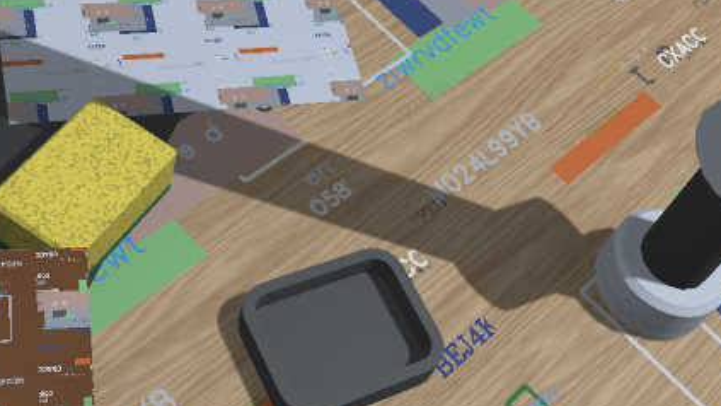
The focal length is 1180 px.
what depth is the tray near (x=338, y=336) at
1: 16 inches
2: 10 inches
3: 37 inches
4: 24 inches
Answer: 4
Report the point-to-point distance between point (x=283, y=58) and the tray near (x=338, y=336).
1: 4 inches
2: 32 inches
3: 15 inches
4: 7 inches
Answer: 4
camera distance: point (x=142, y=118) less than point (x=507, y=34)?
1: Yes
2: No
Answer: 1
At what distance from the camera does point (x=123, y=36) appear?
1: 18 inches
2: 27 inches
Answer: 2
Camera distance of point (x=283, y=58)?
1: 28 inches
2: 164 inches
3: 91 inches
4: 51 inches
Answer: 1
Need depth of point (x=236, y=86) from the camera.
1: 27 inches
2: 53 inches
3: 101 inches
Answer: 1
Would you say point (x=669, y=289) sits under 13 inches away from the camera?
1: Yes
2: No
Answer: 2
